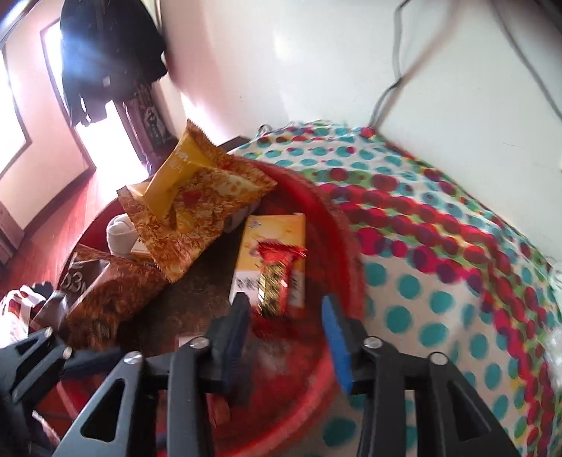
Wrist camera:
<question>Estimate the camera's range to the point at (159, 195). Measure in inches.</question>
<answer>6.6</answer>
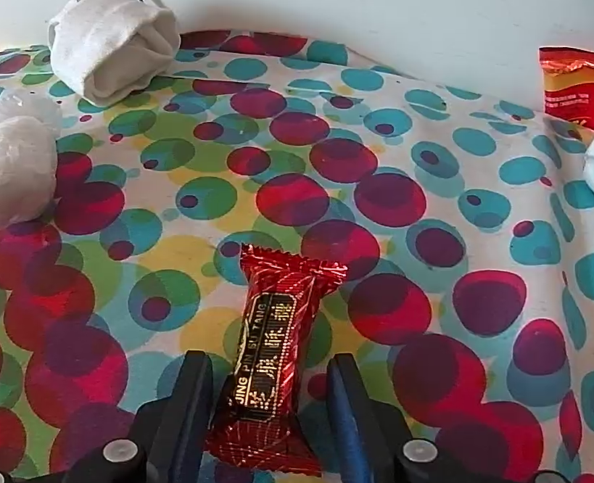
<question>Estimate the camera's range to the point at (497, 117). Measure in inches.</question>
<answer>9.1</answer>
